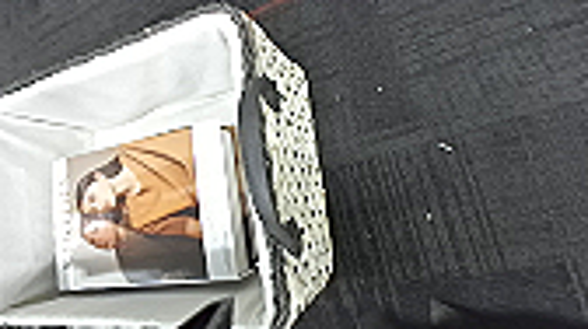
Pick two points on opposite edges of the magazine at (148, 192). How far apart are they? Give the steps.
Physical size ~ 16.6 cm
Edges: (145, 138), (155, 281)
Size in the image = sqrt((155 - 145)**2 + (281 - 138)**2) = 143 px
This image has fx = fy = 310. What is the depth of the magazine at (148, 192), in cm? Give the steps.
Distance from the camera = focal length * physical size / size in the image = 310 * 16.6 / 143 = 36.0 cm
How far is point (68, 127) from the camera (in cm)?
45.8
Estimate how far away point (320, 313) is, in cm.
38.6
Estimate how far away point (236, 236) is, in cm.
32.2
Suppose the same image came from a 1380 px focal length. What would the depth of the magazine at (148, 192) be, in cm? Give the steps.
Distance from the camera = focal length * physical size / size in the image = 1380 * 16.6 / 143 = 160.2 cm
